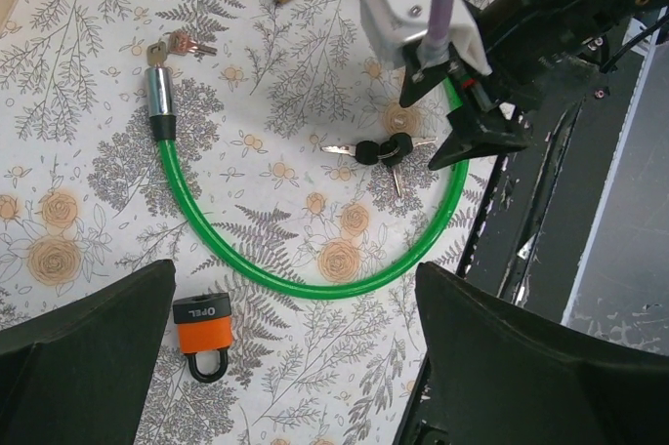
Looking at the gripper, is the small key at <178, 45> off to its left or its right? left
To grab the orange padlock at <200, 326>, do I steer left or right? left
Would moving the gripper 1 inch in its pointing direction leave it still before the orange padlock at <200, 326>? yes
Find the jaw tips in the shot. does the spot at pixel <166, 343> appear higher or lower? lower
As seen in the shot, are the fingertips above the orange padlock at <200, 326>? yes
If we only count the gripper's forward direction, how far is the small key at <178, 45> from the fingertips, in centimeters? 25.9 centimeters
